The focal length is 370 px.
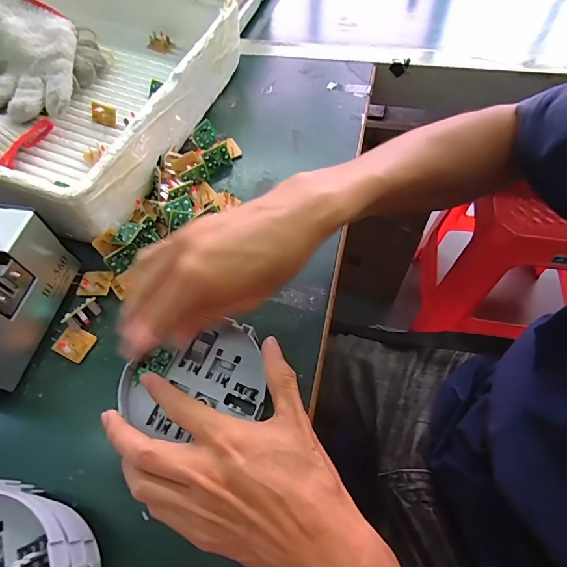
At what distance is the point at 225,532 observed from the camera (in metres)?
0.208

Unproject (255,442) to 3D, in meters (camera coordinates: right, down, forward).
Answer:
(-0.016, 0.095, 0.222)

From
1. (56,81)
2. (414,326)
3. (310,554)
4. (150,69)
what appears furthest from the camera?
(414,326)

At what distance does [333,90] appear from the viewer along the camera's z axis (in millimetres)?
461

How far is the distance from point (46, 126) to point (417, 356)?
0.515 m

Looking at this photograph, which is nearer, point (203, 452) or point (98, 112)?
point (203, 452)

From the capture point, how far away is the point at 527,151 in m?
0.281

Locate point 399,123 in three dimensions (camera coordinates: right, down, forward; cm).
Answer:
(23.5, -32.3, 75.1)

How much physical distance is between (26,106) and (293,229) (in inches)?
12.81

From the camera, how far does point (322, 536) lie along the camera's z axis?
19.9 cm

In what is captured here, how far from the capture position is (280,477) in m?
0.211

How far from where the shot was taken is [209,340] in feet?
0.954

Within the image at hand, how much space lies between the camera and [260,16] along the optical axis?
60.8cm

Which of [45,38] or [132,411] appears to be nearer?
[132,411]

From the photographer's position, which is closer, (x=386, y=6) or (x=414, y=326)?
(x=386, y=6)

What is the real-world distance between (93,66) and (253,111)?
19.0 centimetres

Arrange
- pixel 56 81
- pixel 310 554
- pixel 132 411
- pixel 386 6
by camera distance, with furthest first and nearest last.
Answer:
pixel 386 6 > pixel 56 81 > pixel 132 411 > pixel 310 554

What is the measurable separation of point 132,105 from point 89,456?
372 millimetres

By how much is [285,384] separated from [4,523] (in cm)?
17.6

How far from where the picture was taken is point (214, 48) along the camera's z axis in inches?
16.50

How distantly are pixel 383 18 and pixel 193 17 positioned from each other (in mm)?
697

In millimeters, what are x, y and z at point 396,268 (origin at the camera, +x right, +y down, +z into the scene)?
(376, -48, 1231)

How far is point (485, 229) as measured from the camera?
2.485 ft
